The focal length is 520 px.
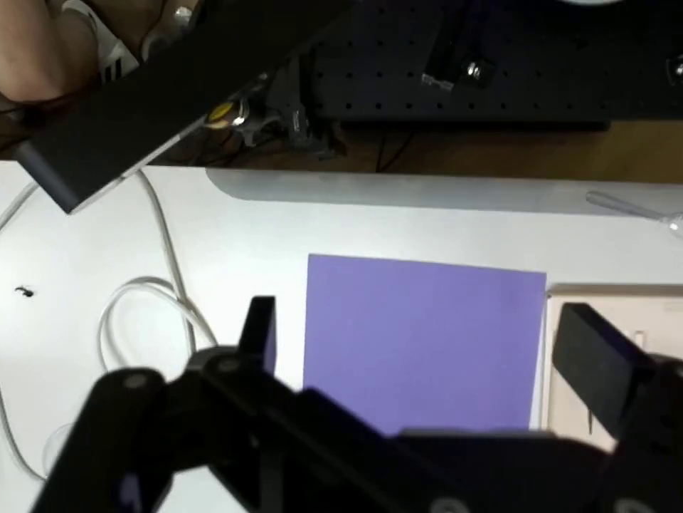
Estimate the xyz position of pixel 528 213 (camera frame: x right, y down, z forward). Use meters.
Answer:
(0.196, -0.045, 0.555)

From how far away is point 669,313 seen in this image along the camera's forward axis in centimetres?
53.2

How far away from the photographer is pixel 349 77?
54.2 cm

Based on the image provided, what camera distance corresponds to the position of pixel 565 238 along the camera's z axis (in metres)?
0.555

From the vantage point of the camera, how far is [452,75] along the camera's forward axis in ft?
1.672

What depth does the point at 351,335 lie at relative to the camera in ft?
1.980

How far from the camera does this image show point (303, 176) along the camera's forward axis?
0.583 meters

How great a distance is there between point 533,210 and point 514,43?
0.545ft

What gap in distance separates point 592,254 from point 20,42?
90.0 cm

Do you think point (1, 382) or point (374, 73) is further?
point (1, 382)

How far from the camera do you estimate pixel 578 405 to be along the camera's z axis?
1.902 ft

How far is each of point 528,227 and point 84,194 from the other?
0.454m

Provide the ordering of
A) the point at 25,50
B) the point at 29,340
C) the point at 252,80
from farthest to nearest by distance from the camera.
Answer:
1. the point at 25,50
2. the point at 29,340
3. the point at 252,80

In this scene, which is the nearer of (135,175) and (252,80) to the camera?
(252,80)

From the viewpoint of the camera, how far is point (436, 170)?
115.4 centimetres

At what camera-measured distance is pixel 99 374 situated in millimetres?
656

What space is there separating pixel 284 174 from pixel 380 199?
112mm

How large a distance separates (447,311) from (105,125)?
43.7 cm

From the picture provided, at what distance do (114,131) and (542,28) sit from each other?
426mm

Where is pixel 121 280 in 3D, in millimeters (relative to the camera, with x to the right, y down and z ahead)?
(-270, 29, 631)

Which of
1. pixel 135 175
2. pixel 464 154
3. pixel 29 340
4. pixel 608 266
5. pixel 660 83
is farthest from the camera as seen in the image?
pixel 464 154

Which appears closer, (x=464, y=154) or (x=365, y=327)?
(x=365, y=327)

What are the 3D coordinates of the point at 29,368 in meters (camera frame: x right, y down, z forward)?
(-0.408, 0.146, 0.668)
